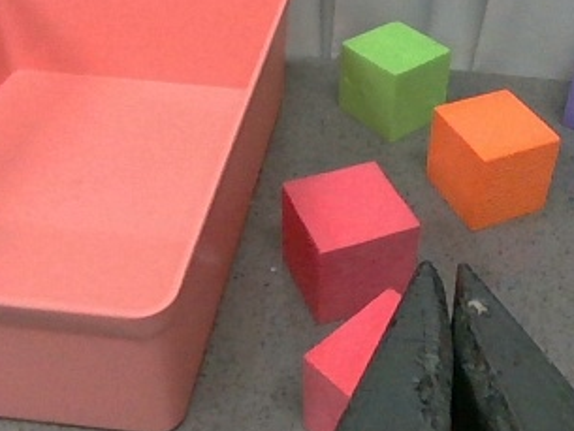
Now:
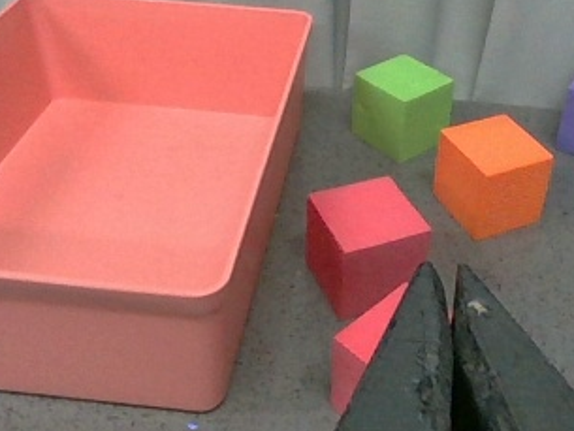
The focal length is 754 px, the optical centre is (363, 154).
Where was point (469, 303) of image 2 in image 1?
on the gripper
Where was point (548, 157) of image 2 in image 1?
[554, 138]
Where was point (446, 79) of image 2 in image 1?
[443, 49]
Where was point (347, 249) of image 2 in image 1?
[323, 248]
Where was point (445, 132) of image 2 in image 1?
[439, 110]
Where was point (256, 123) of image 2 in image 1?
[229, 98]
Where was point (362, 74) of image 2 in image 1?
[349, 43]
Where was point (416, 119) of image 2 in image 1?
[409, 93]
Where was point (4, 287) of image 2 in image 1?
out of view
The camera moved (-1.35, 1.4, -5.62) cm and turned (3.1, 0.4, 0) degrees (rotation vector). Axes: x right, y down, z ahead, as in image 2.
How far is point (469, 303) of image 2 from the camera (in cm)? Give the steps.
Match in image 1: it moves with the camera, so can't triangulate
Depth by eye ~ 8.9 cm
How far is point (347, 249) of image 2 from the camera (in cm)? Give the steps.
Match in image 1: (323, 248)
Lens distortion: small
Corrected for the turn = (323, 248) rotated by (-3.1, -0.4, 0) degrees = (317, 290)
Disparity in y = 290 - 249 = 41 px
Pixels from centre = 290 - 154 = 136 px
Depth = (focal length * move down - pixels from centre * move ahead) / disparity = (754 * 1.4 - 136 * (-5.62)) / 41 = (1055.6 - (-764.32)) / 41 = 1819.92 / 41 = 44.4 cm
